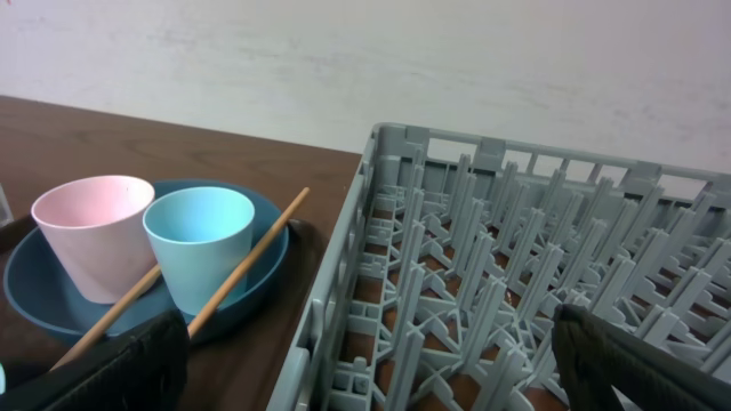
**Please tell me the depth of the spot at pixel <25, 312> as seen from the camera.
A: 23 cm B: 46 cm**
A: 23 cm

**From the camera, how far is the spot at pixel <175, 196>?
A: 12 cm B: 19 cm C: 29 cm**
C: 29 cm

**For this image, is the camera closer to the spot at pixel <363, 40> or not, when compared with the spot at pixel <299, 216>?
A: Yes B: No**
B: No

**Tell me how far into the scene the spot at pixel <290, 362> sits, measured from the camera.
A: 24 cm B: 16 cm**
B: 16 cm

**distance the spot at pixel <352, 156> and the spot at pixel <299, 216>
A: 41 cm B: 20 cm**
B: 20 cm

